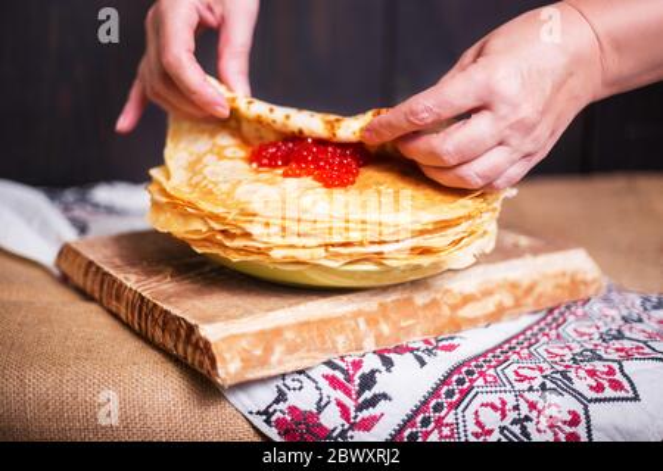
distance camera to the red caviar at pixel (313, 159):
702 millimeters.
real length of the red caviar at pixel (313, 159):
70 millimeters.
